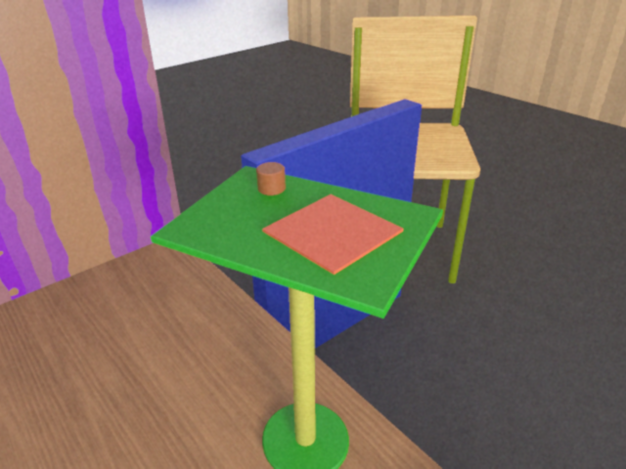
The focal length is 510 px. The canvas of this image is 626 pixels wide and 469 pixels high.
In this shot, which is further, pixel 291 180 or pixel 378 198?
pixel 291 180

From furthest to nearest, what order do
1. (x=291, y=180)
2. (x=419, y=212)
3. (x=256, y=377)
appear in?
1. (x=256, y=377)
2. (x=291, y=180)
3. (x=419, y=212)

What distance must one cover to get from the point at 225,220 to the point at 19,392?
461 millimetres

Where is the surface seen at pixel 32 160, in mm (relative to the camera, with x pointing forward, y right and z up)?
(774, -435, 115)

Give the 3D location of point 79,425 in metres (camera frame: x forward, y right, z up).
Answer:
(0.642, -0.299, -0.245)

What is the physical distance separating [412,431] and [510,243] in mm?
1033

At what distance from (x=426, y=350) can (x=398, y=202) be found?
1271 mm

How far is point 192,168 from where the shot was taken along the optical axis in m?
2.75

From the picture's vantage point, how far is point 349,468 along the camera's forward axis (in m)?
0.60

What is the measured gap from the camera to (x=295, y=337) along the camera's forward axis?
516 millimetres

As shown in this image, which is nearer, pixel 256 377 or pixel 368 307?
pixel 368 307

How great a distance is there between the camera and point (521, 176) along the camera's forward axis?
262.9 cm

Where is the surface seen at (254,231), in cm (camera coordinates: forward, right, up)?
(44.0, -5.0, 0.3)

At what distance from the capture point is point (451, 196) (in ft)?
8.09

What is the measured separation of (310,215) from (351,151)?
3.069 ft

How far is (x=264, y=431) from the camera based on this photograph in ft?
2.06

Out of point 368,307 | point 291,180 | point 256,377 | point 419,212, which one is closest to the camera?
point 368,307

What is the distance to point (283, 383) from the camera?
0.70 metres

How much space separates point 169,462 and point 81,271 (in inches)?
17.57

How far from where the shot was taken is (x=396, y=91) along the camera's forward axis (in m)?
1.94

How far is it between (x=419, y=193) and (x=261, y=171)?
2.09 m

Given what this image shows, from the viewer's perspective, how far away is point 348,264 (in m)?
0.40
